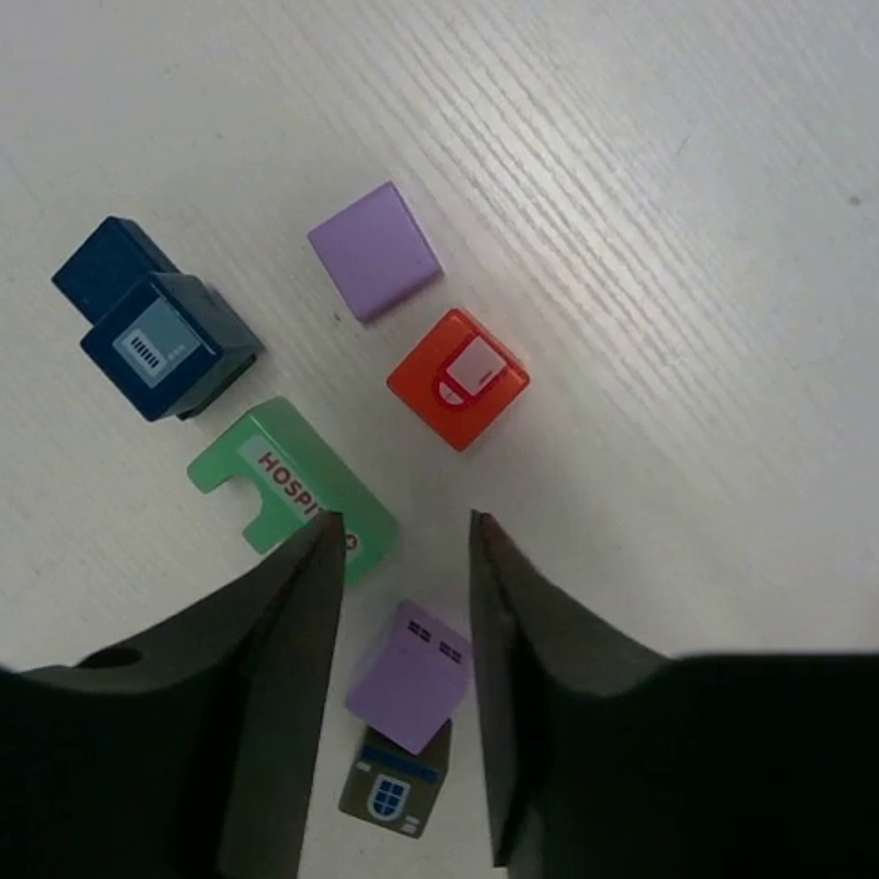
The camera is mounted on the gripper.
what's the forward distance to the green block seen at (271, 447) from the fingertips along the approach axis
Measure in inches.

approx. 2.0 inches

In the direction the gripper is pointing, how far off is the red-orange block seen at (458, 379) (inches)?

approx. 2.4 inches

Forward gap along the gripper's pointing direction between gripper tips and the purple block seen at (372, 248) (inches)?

approx. 3.8 inches

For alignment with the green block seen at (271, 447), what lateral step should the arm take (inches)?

1.7 inches to the left

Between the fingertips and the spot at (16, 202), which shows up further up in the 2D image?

the spot at (16, 202)

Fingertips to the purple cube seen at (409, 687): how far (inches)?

approx. 3.6 inches

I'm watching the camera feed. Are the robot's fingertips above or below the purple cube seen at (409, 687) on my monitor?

above

